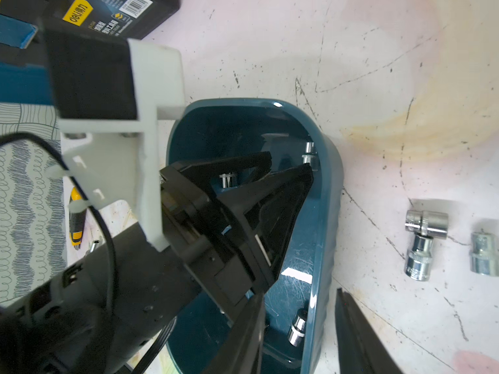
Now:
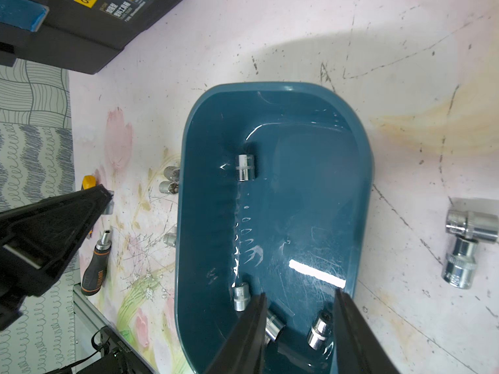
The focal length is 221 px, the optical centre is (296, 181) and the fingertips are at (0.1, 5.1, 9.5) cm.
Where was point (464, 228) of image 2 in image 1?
[420, 226]
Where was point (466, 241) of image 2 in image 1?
[423, 237]
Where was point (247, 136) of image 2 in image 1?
[229, 146]
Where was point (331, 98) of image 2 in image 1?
[297, 113]
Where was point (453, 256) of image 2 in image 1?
[413, 252]
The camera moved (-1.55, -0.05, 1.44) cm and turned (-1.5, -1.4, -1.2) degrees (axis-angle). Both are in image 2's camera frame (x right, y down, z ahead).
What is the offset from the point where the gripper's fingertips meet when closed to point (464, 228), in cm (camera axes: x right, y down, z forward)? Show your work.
Match in image 1: (420, 226)
Lens distortion: small
With the camera's turn undone = (420, 226) rotated by (1.5, 1.4, 1.2) degrees = (426, 223)
Parallax in x = 426 - 464 = -38 px
Pixels from centre = 426 - 296 = 130 px
Depth = (focal length × move right - pixels from centre × move ahead) / parallax = (221 × (-1.55) - 130 × 1.44) / (-38) = (-342.55 - 187.2) / (-38) = -529.75 / (-38) = 13.9 cm
Right of the camera ≈ 10.6 cm
Down from the camera ≈ 2.8 cm
From the fingertips = (right, down, depth) - fingertips = (10.6, 2.8, 13.9) - (0.1, 5.1, 9.5) = (10.5, -2.3, 4.4) cm
Between the fingers? no
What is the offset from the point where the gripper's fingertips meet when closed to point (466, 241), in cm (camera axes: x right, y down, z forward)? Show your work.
Match in image 1: (423, 237)
Lens distortion: small
With the camera's turn undone = (423, 237) rotated by (1.5, 1.4, 1.2) degrees = (428, 234)
Parallax in x = 428 - 466 = -38 px
Pixels from centre = 428 - 296 = 132 px
Depth = (focal length × move right - pixels from centre × move ahead) / parallax = (221 × (-1.55) - 132 × 1.44) / (-38) = (-342.55 - 190.08) / (-38) = -532.63 / (-38) = 14.0 cm
Right of the camera ≈ 10.8 cm
Down from the camera ≈ 3.6 cm
From the fingertips = (right, down, depth) - fingertips = (10.8, 3.6, 14.0) - (0.1, 5.1, 9.5) = (10.7, -1.5, 4.5) cm
Between the fingers? no
